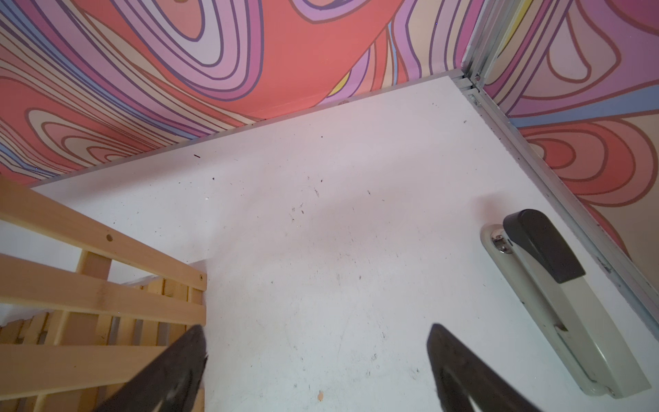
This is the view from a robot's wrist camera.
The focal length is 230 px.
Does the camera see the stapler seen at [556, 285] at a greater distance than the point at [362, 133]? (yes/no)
no
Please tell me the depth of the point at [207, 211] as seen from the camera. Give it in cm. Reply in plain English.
In this image, the depth of the point at [207, 211] is roughly 35.5 centimetres.
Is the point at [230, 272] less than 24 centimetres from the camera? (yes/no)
no
